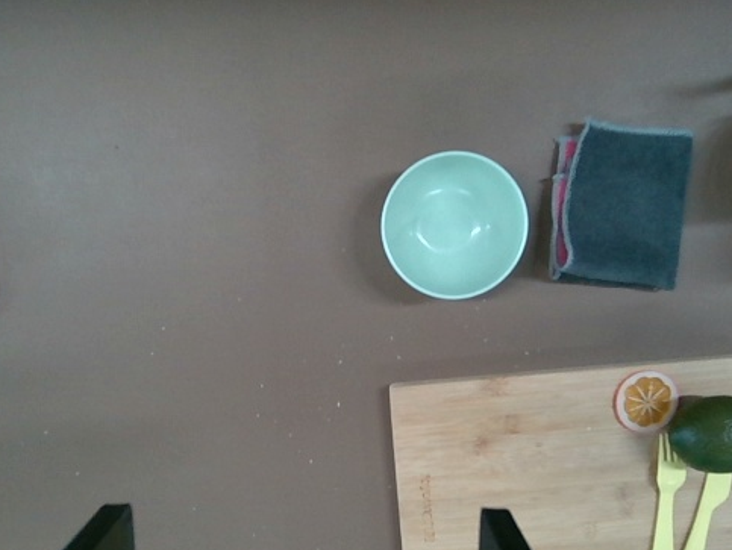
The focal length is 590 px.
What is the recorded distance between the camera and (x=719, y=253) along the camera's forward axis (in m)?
0.540

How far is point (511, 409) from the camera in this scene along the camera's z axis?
537 mm

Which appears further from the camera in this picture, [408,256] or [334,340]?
[334,340]

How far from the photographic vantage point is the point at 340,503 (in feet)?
1.827

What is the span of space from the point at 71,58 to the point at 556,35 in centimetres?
43.0

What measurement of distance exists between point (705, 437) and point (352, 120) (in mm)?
404

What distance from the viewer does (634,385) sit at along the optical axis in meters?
0.533

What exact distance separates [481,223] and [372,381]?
0.175 m

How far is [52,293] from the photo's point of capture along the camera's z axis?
21.31 inches

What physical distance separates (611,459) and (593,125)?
304 mm

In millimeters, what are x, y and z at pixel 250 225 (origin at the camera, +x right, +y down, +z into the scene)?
(-106, -45, 537)

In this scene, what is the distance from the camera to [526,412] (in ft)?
1.764

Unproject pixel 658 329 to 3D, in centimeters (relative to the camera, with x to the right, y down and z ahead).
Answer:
(27.0, 5.1, 54.5)

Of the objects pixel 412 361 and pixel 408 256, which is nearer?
pixel 408 256

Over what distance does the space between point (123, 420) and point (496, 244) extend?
38.5 cm

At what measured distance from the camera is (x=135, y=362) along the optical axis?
1.792ft

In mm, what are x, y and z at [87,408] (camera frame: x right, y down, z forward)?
(-269, 129, 549)

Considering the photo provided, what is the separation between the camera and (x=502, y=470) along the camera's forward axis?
1.776 ft

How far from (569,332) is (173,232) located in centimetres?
37.7

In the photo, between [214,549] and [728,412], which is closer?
[728,412]

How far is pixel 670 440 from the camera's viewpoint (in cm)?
51.1
